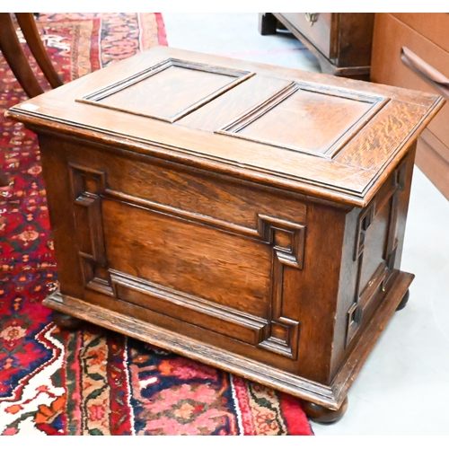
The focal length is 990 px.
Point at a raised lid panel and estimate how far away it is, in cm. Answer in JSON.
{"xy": [167, 89], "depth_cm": 169.6}
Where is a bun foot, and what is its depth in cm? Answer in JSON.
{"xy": [324, 412], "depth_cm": 157.1}
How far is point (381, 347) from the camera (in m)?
1.758
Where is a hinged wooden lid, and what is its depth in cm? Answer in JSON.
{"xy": [241, 118], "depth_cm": 157.3}
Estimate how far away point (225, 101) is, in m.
1.647
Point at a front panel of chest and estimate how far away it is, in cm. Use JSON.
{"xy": [183, 250], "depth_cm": 159.9}
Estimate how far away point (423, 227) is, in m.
2.139
